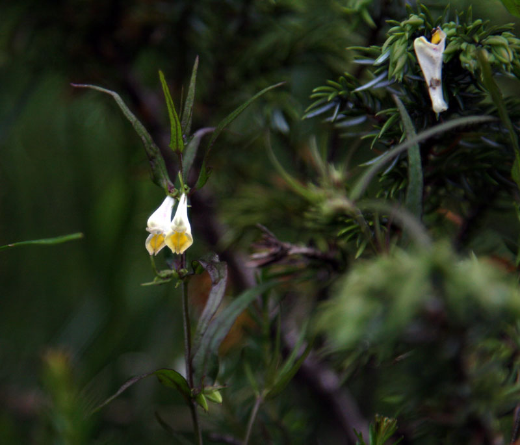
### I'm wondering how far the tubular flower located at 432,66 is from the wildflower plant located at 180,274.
Estimated: 2.8 in.

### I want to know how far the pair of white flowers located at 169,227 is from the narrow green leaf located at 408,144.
roughly 2.1 in

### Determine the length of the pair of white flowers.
Approximately 0.6 in.

